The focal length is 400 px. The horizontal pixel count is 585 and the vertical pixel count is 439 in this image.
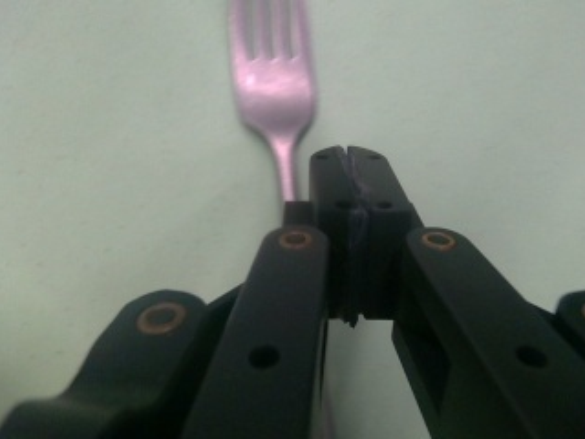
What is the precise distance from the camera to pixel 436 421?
6.9cm

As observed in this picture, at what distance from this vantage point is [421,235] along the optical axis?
0.081m

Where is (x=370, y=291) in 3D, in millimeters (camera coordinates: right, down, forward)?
(17, 16, 88)

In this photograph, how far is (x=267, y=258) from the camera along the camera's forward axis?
75mm

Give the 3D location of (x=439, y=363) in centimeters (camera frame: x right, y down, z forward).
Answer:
(2.8, 2.7, 7.2)

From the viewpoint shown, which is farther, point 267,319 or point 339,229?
point 339,229

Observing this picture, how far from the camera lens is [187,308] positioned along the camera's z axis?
2.66 inches

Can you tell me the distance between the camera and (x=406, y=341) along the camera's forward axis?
82 millimetres

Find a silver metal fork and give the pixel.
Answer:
(273,86)

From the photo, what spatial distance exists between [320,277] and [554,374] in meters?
0.037

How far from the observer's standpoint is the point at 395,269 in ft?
0.279

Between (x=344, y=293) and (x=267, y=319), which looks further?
(x=344, y=293)

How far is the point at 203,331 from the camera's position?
65 millimetres

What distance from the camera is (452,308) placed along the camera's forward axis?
0.200ft

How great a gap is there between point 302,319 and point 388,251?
0.104 feet

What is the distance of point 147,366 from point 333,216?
4.5 cm
